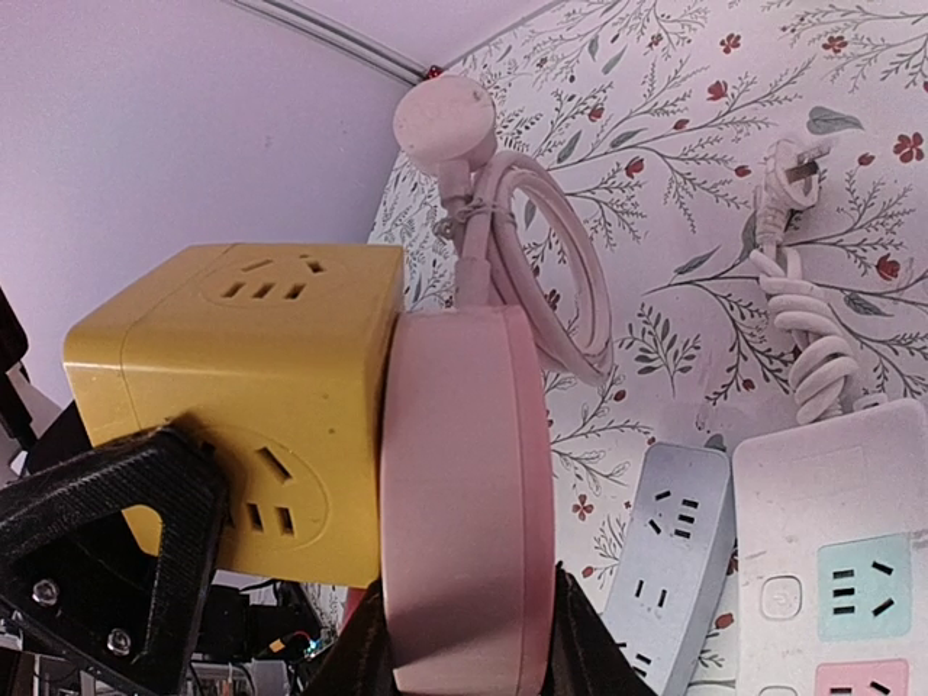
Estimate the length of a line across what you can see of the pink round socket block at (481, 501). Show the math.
Real size ≈ 2.7 cm
Opposite edges: (382, 504), (551, 500)
Apparent size = √((551 − 382)² + (504 − 500)²) = 169 px
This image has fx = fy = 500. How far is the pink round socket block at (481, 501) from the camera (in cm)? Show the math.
Distance from the camera = focal length × real size ÷ apparent size = 500 × 2.7 ÷ 169 = 8.0 cm
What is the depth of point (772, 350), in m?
0.193
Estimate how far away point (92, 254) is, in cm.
50.9
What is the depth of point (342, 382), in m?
0.072
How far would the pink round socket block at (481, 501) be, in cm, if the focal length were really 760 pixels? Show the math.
Distance from the camera = focal length × real size ÷ apparent size = 760 × 2.7 ÷ 169 = 12.1 cm
